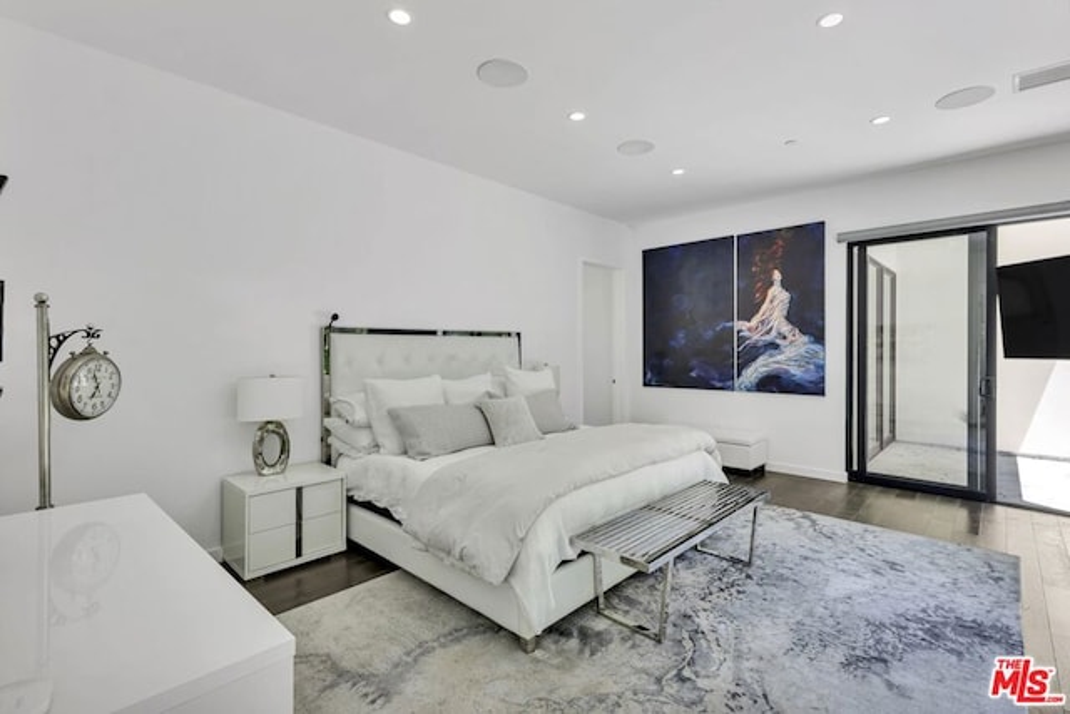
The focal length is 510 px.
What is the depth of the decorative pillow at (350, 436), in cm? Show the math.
Edges: (323, 418), (378, 450)
Physical span: about 41.5 cm
Span in the image = sqrt((378 - 323)^2 + (450 - 418)^2) = 64 px
Distance = focal length * physical span / span in the image = 510 * 41.5 / 64 = 330.7 cm
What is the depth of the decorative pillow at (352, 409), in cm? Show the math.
Edges: (331, 414), (367, 414)
Physical span: about 24.1 cm
Span in the image = 367 - 331 = 36 px
Distance = focal length * physical span / span in the image = 510 * 24.1 / 36 = 341.4 cm
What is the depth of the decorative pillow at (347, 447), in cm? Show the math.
Edges: (327, 439), (375, 452)
Physical span: about 32.3 cm
Span in the image = sqrt((375 - 327)^2 + (452 - 439)^2) = 50 px
Distance = focal length * physical span / span in the image = 510 * 32.3 / 50 = 329.5 cm
